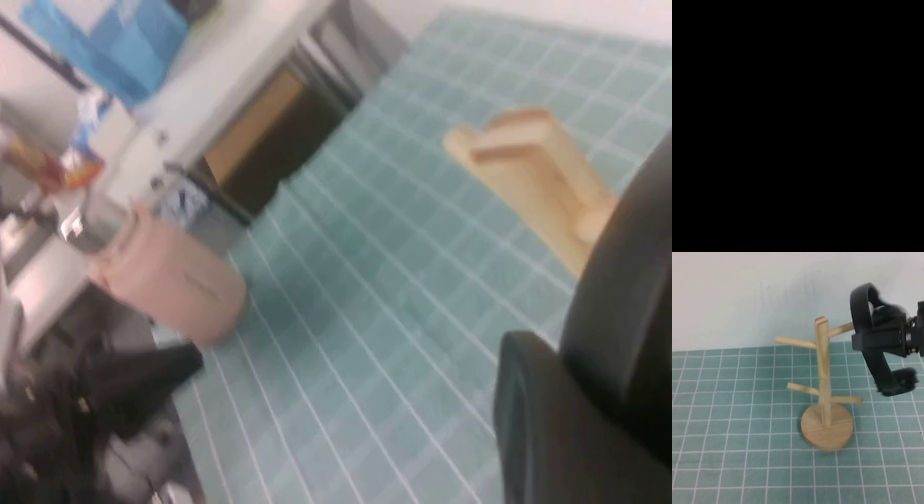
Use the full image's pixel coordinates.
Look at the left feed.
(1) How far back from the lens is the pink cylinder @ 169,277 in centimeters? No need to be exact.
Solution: The z-distance from the camera to the pink cylinder @ 169,277 is 75 centimetres.
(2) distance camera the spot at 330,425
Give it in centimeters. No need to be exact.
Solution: In camera coordinates, the spot at 330,425 has a depth of 61 centimetres.
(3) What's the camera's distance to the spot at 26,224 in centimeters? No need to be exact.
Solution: The z-distance from the camera to the spot at 26,224 is 152 centimetres.
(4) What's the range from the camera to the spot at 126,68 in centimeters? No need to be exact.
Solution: The spot at 126,68 is at a depth of 152 centimetres.
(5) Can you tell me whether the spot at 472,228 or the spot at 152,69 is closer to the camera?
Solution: Of the two, the spot at 472,228 and the spot at 152,69, the one nearest the camera is the spot at 472,228.
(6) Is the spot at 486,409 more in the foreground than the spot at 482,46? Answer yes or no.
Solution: yes
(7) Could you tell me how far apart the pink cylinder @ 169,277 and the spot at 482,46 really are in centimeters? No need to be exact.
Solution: The distance from the pink cylinder @ 169,277 to the spot at 482,46 is 49 centimetres.
